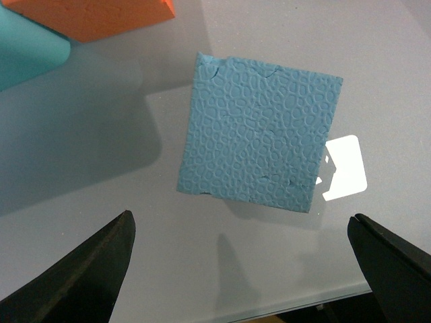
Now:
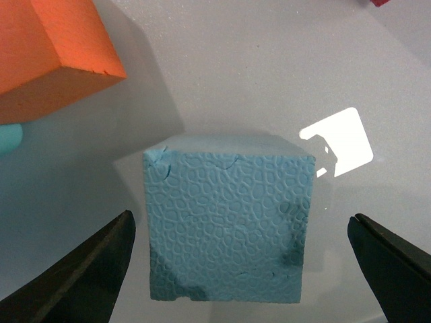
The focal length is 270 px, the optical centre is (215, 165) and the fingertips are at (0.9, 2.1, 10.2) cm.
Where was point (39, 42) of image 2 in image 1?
out of view
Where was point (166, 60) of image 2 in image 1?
[210, 6]
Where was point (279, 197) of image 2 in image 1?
[306, 109]
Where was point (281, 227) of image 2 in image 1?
[304, 137]
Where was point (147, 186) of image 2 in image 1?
[195, 82]
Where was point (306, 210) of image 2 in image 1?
[327, 125]
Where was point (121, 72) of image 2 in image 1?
[172, 9]
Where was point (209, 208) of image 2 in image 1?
[244, 111]
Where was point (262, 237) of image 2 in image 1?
[286, 145]
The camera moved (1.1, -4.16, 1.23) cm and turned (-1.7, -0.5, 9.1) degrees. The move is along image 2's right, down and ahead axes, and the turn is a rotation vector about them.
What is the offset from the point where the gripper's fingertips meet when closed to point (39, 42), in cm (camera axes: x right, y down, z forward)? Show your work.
Match in image 1: out of view, so can't triangulate
Depth by eye ≈ 8.5 cm
Right of the camera = (x − centre x) × depth ÷ focal length = (39 − 215) × 8.5 ÷ 270 = -5.5 cm
Down from the camera = (y − centre y) × depth ÷ focal length = (42 − 165) × 8.5 ÷ 270 = -3.9 cm
From the fingertips = (right, down, depth) − fingertips = (-5.5, -3.9, 8.5) − (0.9, 2.1, 10.2) = (-6.4, -6.0, -1.7) cm
Is that point where the fingertips would close? no
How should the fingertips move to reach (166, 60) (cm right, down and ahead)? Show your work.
Match in image 1: (210, 6)
Lens distortion: small
Corrected for the turn = (210, 6) rotated by (1.7, 0.5, -9.1) degrees = (186, -2)
Shift in y = -2 − 60 = -62 px
Pixels from centre = -2 − 165 = -167 px
Depth = (focal length × move down − pixels from centre × move ahead) ÷ shift = (270 × (-4.16) − (-167) × 1.23) ÷ (-62) = (-1123.2 − (-205.41)) ÷ (-62) = -917.79 ÷ (-62) = 14.8 cm
Right of the camera = (x − centre x) × depth ÷ focal length = (166 − 215) × 14.8 ÷ 270 = -2.7 cm
Down from the camera = (y − centre y) × depth ÷ focal length = (60 − 165) × 14.8 ÷ 270 = -5.8 cm
From the fingertips = (right, down, depth) − fingertips = (-2.7, -5.8, 14.8) − (0.9, 2.1, 10.2) = (-3.6, -7.9, 4.6) cm
Is that point where the fingertips would close? no
